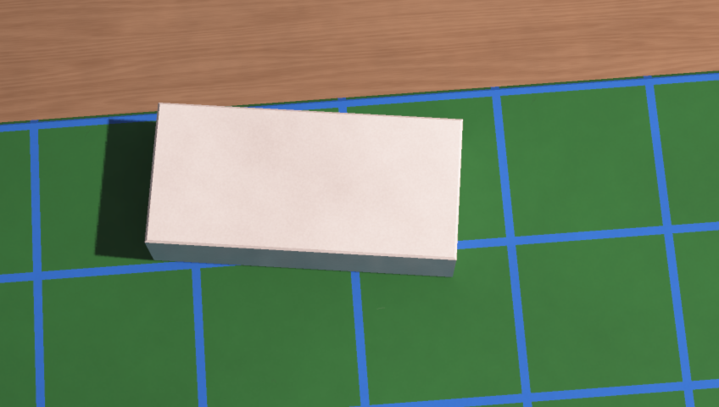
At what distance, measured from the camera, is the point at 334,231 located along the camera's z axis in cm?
57.7

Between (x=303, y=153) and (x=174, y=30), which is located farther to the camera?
(x=174, y=30)

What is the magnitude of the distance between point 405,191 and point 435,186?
10mm

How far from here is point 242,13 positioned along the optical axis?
5.016 feet

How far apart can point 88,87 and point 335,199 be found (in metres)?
0.965

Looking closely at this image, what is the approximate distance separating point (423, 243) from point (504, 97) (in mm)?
75

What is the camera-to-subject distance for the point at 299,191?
58.1cm

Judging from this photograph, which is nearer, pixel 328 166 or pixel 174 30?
pixel 328 166

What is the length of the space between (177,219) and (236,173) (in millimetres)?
26

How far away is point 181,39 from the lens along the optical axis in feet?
4.995

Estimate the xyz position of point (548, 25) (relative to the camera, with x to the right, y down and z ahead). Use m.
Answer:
(0.172, -0.163, 1.525)

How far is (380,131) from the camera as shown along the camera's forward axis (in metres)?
0.587

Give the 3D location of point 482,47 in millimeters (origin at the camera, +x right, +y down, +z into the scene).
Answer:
(112, -141, 1519)

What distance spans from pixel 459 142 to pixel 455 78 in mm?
932

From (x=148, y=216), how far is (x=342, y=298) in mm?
76

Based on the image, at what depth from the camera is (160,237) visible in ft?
1.893

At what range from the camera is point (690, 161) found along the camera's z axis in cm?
61.3

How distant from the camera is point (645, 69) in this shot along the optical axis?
151.3 cm

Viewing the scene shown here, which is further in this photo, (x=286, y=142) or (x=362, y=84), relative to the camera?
(x=362, y=84)

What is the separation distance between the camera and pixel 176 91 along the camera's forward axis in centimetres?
150.9

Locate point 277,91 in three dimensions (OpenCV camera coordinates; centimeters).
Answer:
(-7.4, -10.1, 150.9)
